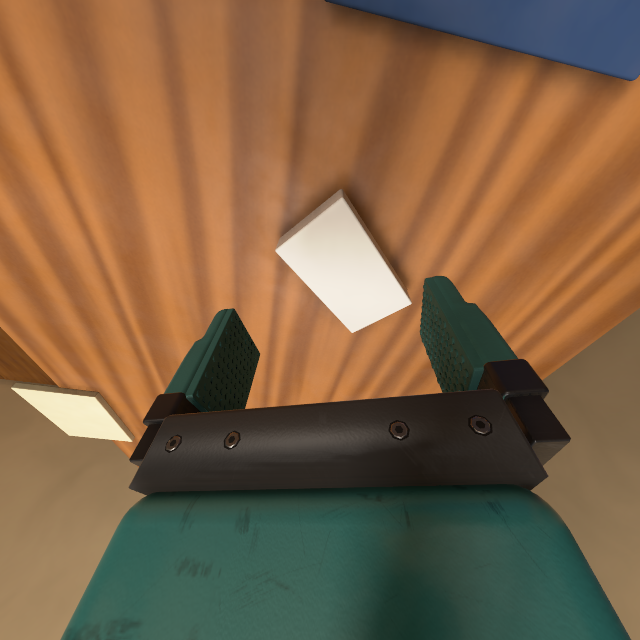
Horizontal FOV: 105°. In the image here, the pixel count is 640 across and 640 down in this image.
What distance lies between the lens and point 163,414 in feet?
0.270

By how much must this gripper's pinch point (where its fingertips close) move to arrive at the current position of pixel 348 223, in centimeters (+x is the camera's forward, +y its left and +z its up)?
(6.9, -1.8, 8.1)

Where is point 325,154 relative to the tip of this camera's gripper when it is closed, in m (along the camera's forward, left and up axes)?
(0.061, 0.001, 0.133)

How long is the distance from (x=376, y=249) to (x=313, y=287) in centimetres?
7.0

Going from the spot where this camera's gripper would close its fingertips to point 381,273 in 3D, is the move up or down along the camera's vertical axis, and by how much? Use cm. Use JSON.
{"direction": "up", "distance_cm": 4.5}

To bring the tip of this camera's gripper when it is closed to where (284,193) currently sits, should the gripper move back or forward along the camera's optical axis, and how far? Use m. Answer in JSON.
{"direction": "forward", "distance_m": 0.081}

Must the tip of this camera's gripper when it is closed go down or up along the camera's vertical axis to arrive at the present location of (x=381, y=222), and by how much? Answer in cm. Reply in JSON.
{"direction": "up", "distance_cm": 9.2}

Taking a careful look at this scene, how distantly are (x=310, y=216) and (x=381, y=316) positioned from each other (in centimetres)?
12.7

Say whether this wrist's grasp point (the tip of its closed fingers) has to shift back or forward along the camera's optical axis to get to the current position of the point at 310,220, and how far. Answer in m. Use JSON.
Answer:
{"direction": "forward", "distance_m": 0.073}

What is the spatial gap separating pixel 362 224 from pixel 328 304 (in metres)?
0.086

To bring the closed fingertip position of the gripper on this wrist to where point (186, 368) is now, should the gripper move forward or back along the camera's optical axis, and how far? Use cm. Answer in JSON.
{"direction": "back", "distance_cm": 3.3}

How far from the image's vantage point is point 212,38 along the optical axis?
0.506ft

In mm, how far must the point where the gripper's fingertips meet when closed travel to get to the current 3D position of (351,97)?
163

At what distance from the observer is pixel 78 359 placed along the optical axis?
0.383 metres

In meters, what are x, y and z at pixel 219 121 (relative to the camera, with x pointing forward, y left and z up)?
(0.181, 0.075, 0.149)

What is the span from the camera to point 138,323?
325 mm

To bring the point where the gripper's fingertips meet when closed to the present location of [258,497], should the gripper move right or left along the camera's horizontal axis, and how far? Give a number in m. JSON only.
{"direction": "left", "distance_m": 0.019}

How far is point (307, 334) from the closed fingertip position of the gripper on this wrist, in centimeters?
19.8

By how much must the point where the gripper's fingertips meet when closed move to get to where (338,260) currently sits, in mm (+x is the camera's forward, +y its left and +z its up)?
(91, -12, 55)

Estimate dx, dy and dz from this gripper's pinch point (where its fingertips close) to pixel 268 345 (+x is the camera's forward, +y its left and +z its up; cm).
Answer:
(21.4, 7.9, -3.6)
